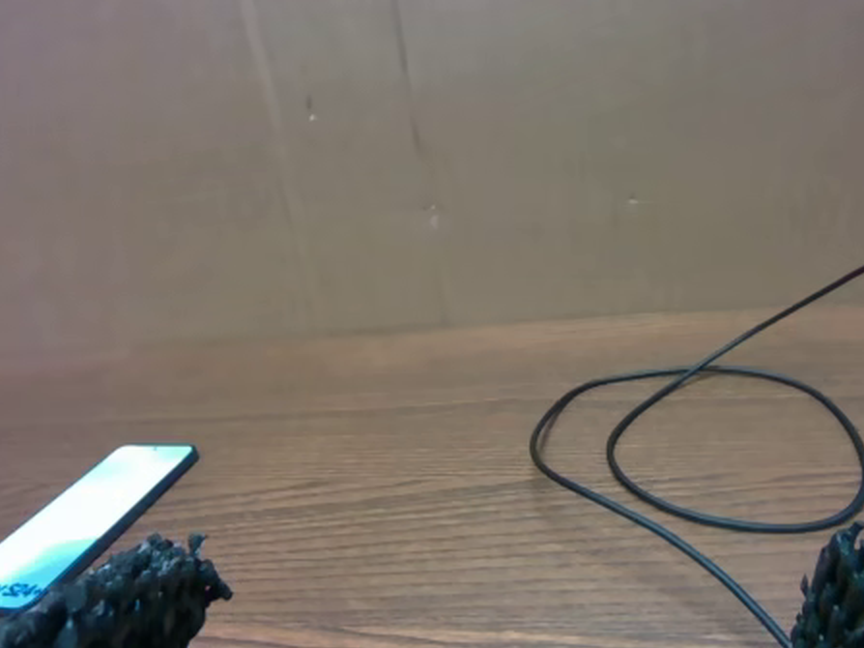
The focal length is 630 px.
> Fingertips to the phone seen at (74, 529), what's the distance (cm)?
43.4 cm.
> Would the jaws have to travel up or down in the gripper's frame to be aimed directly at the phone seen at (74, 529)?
Down.
